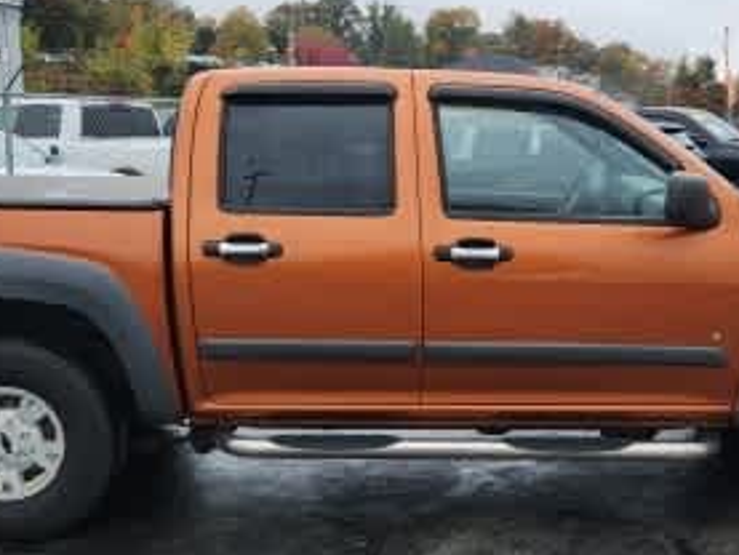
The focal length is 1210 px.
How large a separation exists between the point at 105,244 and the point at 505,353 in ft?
5.27

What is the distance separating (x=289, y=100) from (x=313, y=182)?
1.24ft

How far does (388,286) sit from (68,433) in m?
1.41

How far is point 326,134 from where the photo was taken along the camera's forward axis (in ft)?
15.9

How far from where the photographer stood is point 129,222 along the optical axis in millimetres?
4722

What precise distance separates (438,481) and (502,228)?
5.20ft

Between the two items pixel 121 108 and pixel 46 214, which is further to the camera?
pixel 121 108

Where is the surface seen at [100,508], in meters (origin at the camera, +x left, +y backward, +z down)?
(1.14, -5.18, 0.98)

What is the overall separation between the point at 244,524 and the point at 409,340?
1142 mm

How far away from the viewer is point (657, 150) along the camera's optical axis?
477 cm

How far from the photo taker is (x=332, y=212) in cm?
472

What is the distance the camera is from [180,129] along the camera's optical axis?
4.86 meters

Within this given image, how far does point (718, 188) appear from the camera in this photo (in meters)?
4.77

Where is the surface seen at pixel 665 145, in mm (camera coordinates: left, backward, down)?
(-1172, -4767, -521)

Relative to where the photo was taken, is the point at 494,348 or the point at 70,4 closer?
the point at 494,348

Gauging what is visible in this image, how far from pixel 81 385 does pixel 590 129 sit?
2.27m

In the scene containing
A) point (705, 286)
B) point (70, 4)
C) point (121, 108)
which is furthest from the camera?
point (70, 4)

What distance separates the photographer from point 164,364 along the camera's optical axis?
473cm

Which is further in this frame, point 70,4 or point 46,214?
point 70,4

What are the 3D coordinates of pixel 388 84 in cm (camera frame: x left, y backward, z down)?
(-8, -488, -77)

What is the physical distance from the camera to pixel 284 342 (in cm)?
472

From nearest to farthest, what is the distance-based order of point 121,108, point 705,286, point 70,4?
point 705,286 → point 121,108 → point 70,4

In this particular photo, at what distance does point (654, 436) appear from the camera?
4.93 m
